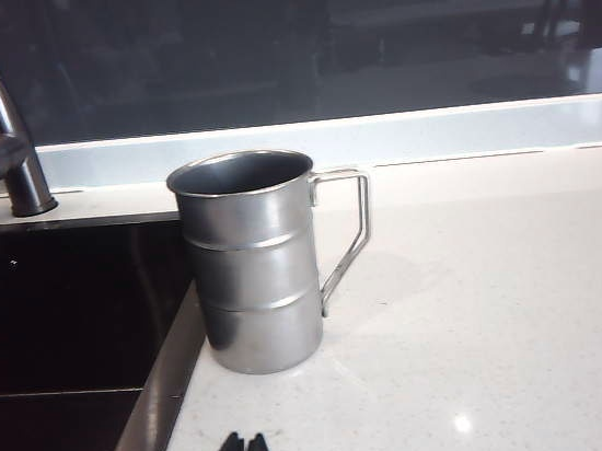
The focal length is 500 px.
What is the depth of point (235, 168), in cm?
28.6
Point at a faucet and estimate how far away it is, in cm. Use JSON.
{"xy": [6, 155], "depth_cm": 49.7}
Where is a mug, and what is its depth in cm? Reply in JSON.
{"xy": [243, 201], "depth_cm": 22.4}
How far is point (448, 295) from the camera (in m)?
0.326
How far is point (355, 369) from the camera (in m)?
0.269
